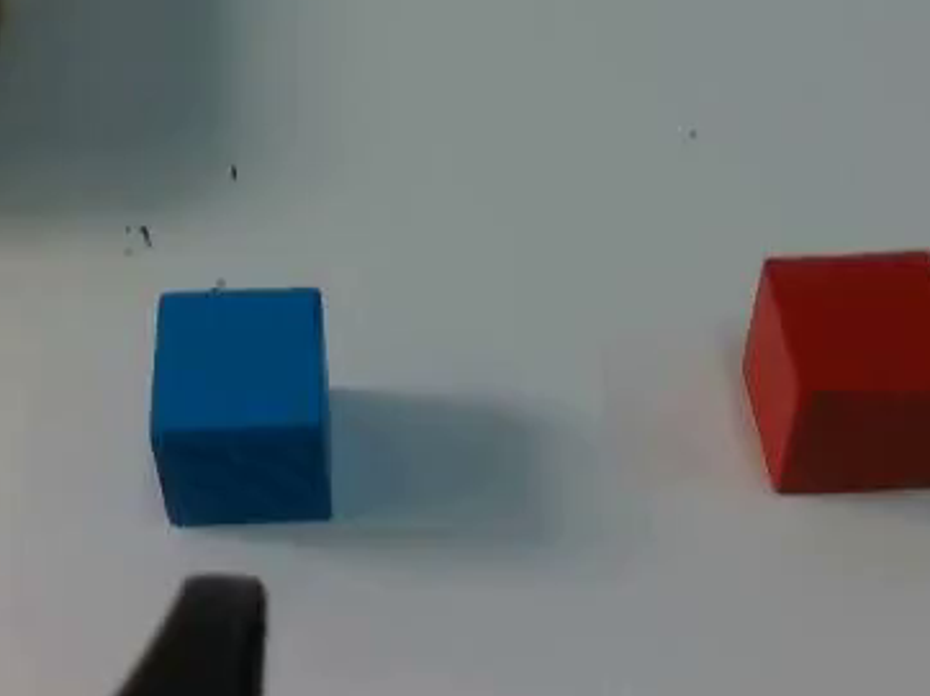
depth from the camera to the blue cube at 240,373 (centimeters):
44.1
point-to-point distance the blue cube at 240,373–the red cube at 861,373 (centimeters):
17.0
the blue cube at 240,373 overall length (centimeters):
6.8
